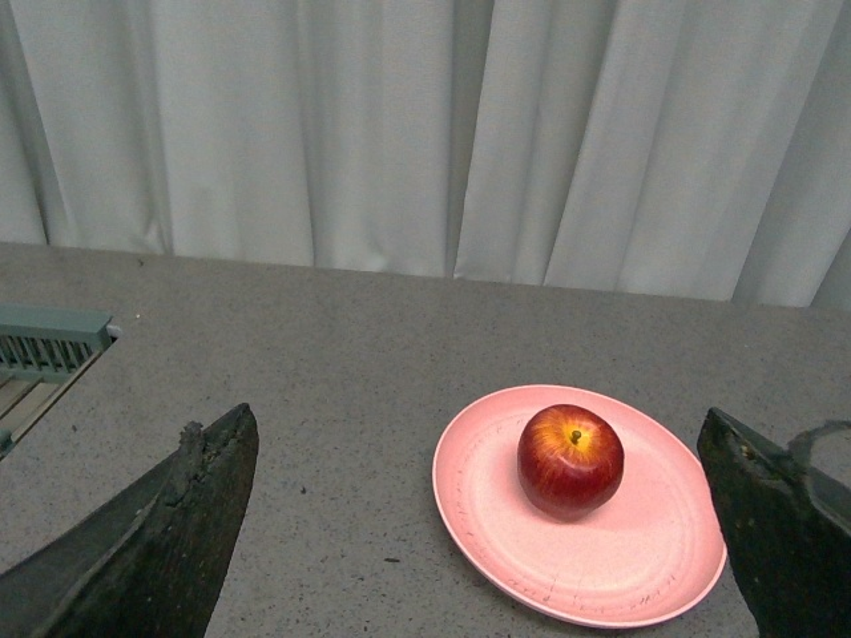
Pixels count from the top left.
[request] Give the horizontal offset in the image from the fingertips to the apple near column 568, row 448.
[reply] The left/right displacement of the apple near column 568, row 448 relative to the tool tip is 9.4 cm right.
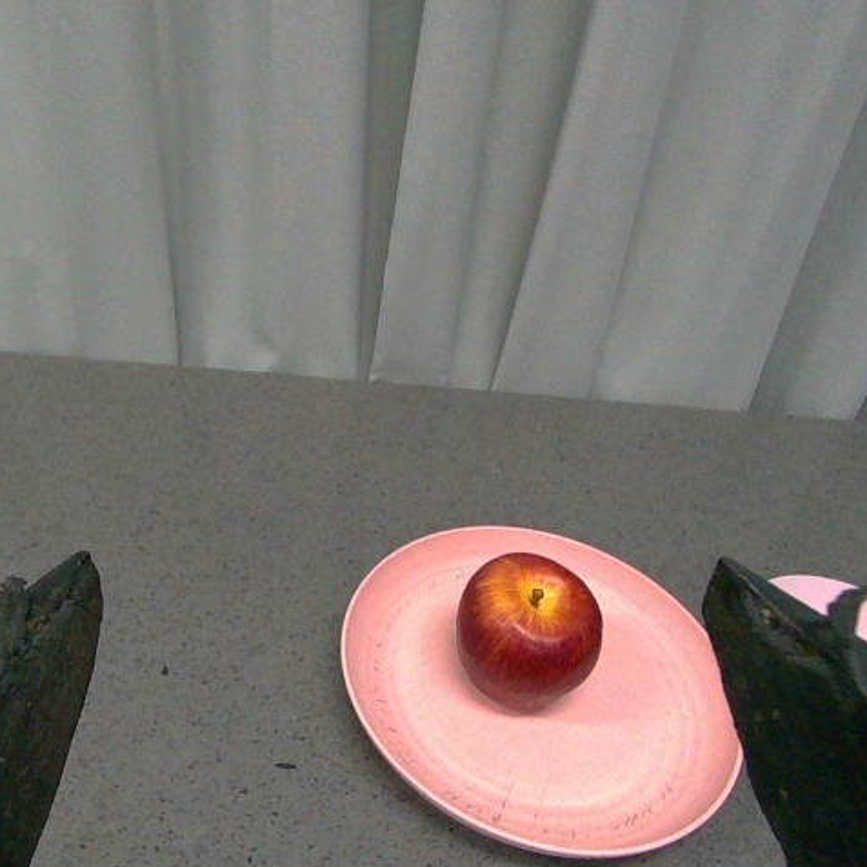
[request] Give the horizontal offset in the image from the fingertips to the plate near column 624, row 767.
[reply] The left/right displacement of the plate near column 624, row 767 relative to the tool tip is 14.8 cm right.
